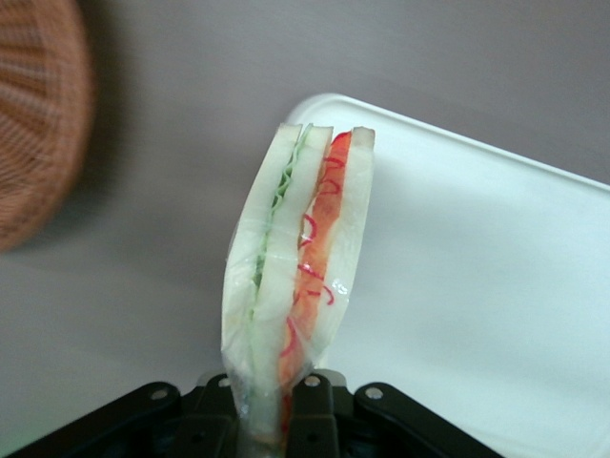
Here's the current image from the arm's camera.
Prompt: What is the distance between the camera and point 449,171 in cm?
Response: 27.7 cm

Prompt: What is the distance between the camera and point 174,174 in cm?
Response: 29.5 cm

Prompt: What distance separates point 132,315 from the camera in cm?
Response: 34.4 cm

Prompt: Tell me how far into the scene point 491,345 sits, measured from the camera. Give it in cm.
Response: 32.3 cm

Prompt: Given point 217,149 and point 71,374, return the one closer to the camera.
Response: point 217,149

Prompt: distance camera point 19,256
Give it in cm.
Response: 33.0 cm

